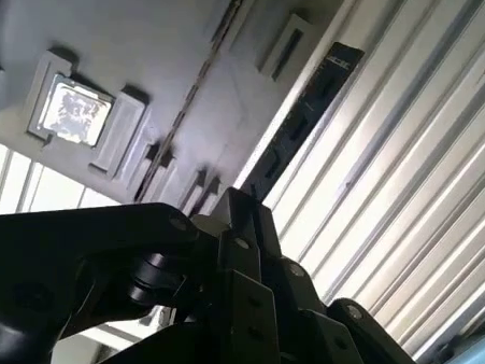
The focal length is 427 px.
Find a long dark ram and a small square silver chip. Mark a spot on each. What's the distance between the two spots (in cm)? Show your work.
Long dark ram: pixel (310, 107), depth ≈ 14.1 cm
Small square silver chip: pixel (73, 107), depth ≈ 25.6 cm
Gap across the image ≈ 12.5 cm
Depth gap = 25.6 − 14.1 = 11.5 cm
Distance = √(gap across the image² + depth gap²) = √(12.5² + 11.5²) = 17.0 cm
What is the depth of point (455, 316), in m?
0.342
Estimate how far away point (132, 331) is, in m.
0.357
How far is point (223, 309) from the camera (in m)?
0.083
